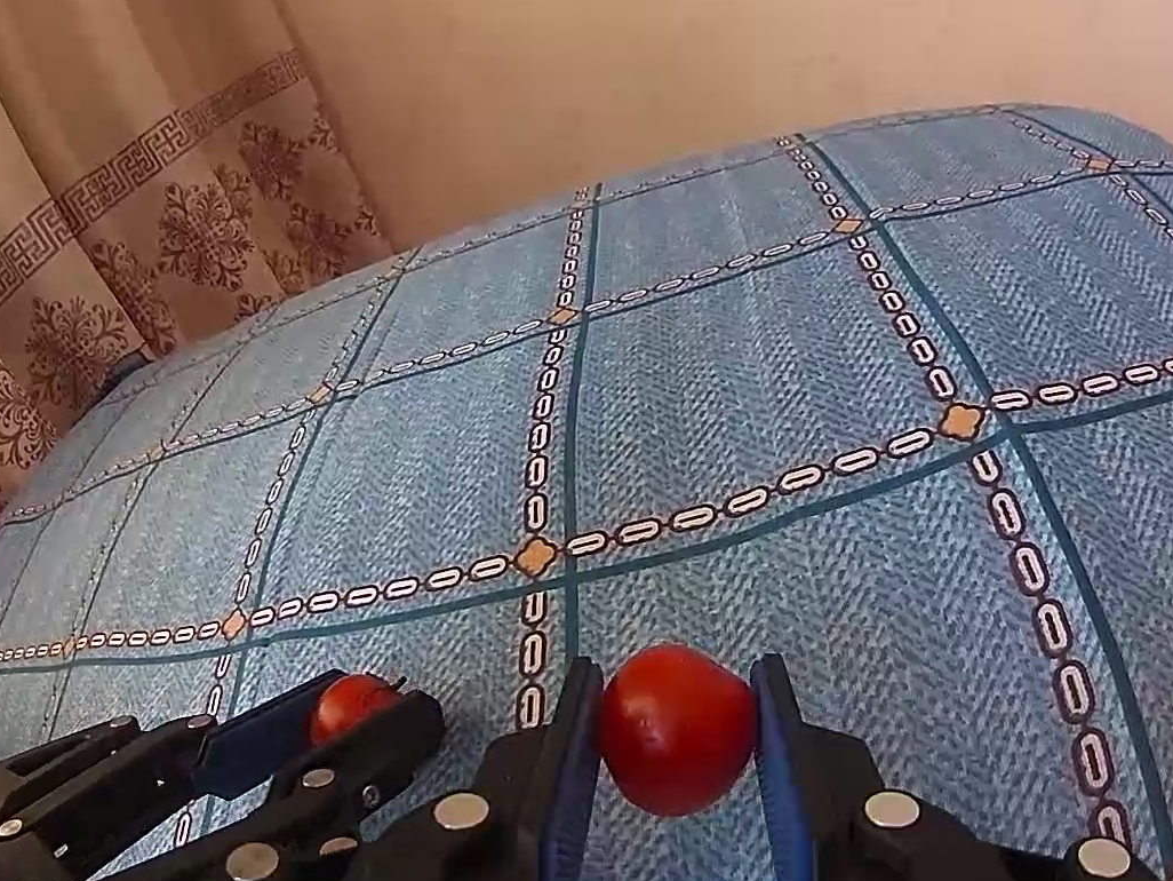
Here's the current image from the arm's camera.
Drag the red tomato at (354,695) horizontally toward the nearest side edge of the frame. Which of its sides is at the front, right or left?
Left.
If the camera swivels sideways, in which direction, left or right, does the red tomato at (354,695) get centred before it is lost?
Left.
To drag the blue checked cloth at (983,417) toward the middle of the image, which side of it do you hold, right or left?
Left.
